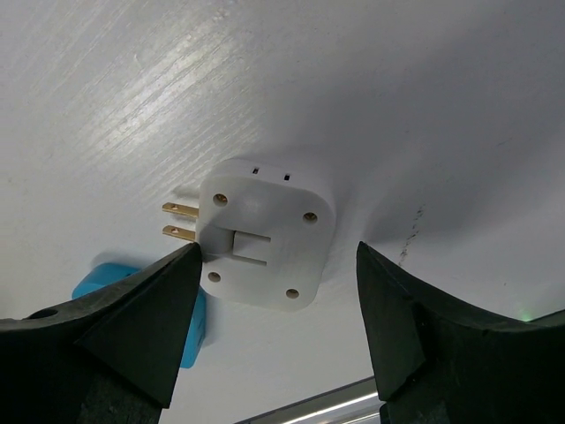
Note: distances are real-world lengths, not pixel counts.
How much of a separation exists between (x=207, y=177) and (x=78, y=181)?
66 millimetres

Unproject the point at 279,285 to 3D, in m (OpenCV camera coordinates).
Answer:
(-0.004, 0.034, 0.156)

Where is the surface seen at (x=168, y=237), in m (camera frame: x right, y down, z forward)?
(-0.059, 0.013, 0.168)

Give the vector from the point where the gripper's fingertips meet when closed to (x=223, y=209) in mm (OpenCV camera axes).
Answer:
(-21, -19, -8)

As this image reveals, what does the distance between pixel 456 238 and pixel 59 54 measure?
0.579ft

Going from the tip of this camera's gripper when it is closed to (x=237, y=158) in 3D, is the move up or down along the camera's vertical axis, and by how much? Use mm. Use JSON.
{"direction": "up", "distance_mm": 40}

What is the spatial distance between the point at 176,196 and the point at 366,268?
8.9 cm

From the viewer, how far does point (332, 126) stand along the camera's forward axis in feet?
0.436

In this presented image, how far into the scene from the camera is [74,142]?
0.488 feet

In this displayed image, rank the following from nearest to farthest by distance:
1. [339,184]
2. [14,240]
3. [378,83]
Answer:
[378,83]
[339,184]
[14,240]

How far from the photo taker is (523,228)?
0.472ft

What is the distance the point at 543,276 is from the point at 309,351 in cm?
12.1

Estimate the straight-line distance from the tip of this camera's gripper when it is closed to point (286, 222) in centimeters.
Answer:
1.7

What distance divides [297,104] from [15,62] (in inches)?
4.42

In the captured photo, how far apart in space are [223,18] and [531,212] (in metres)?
0.140

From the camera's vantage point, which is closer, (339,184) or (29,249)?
(339,184)

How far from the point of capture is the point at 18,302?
0.204 metres

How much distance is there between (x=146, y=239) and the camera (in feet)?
0.557

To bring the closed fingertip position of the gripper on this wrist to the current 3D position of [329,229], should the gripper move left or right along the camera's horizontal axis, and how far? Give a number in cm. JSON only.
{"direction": "right", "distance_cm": 2.2}

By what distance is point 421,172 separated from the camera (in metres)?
0.137

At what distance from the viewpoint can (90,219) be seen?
0.550ft

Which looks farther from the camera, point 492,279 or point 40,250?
point 40,250

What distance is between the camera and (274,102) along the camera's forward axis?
0.429 feet

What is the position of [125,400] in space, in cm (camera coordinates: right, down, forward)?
(-4.0, 4.6, 8.4)

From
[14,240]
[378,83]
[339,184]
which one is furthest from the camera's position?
[14,240]

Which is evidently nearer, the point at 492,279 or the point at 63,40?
the point at 63,40

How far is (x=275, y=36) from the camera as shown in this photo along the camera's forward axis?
12.0cm
